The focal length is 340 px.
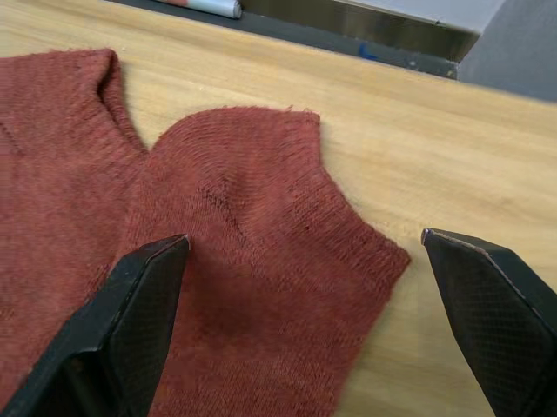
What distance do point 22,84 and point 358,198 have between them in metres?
0.132

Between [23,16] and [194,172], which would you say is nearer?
[194,172]

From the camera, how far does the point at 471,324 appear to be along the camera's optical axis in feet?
0.259

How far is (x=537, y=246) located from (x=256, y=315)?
96mm

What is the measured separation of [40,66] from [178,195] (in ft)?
0.273

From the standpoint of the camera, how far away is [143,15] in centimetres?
14.7

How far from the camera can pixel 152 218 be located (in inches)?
4.18

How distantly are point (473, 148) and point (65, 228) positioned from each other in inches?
5.75

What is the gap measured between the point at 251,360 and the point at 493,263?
66 millimetres

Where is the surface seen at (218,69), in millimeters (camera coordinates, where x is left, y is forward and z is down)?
(25, 140, -56)

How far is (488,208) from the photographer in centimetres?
11.8

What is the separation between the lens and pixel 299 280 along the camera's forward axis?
103 millimetres

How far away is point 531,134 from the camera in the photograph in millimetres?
131

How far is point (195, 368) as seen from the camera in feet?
0.309

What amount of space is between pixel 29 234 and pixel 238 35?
0.358 feet

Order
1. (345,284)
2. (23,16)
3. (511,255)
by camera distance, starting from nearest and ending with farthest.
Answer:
1. (511,255)
2. (345,284)
3. (23,16)

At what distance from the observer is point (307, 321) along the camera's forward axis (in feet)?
0.325

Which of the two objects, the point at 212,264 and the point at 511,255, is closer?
the point at 511,255

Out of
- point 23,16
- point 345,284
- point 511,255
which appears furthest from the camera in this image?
point 23,16

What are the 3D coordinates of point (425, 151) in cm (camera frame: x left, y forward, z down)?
(-5.4, 12.6, -2.0)

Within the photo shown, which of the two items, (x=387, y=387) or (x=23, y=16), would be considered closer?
(x=387, y=387)

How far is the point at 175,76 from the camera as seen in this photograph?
13.9 centimetres

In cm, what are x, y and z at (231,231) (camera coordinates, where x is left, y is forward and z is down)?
(1.5, 10.7, 0.8)
